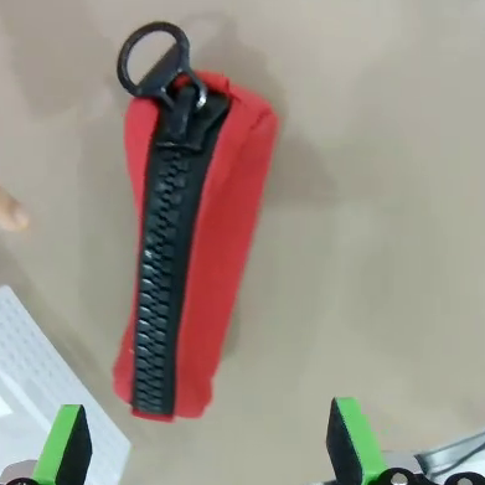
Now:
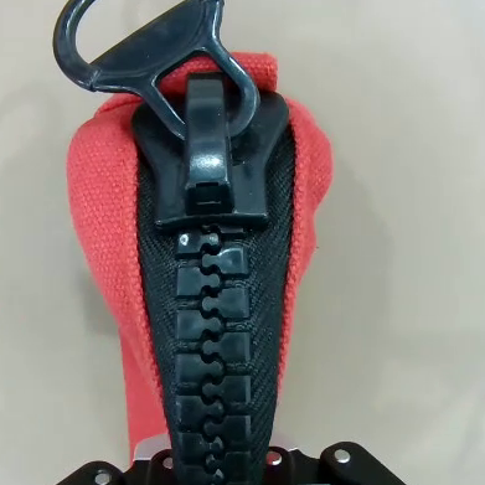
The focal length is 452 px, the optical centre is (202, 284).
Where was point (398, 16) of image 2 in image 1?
[387, 30]
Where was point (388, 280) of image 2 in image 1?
[367, 210]
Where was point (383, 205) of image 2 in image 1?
[366, 156]
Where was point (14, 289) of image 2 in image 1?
[123, 177]
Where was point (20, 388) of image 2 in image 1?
[114, 246]
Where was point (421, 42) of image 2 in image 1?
[402, 49]
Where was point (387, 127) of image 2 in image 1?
[372, 104]
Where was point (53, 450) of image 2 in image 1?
[126, 297]
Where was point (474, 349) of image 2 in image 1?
[438, 281]
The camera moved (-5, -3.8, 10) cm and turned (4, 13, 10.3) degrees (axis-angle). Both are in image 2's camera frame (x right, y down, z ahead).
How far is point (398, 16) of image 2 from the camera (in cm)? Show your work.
Same point in image 1: (387, 30)
Lens distortion: too large to triangulate
Depth by eye ≈ 14.6 cm
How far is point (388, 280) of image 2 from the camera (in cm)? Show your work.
Same point in image 1: (367, 210)
Lens distortion: too large to triangulate
Depth by eye ≈ 18.9 cm
